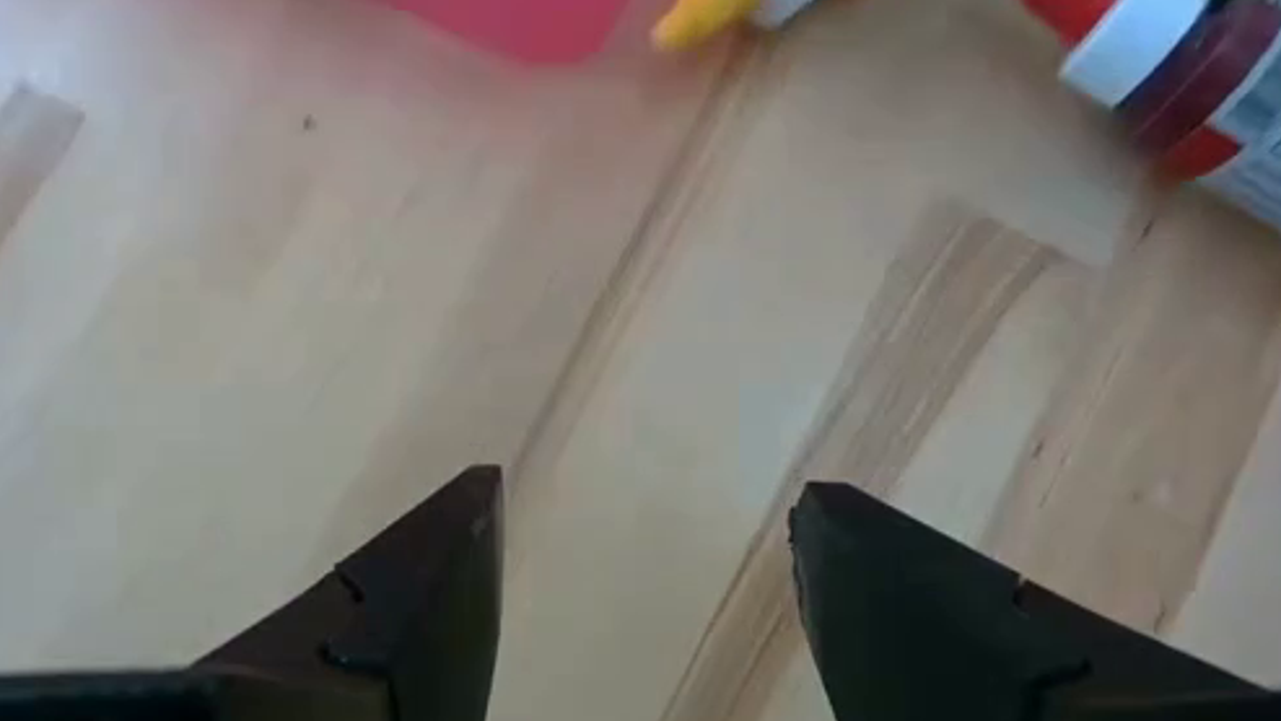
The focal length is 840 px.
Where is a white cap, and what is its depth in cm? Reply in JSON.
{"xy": [1139, 29], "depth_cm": 17.2}
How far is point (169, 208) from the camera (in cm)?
20.8
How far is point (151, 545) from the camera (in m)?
0.194
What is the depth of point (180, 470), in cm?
19.6
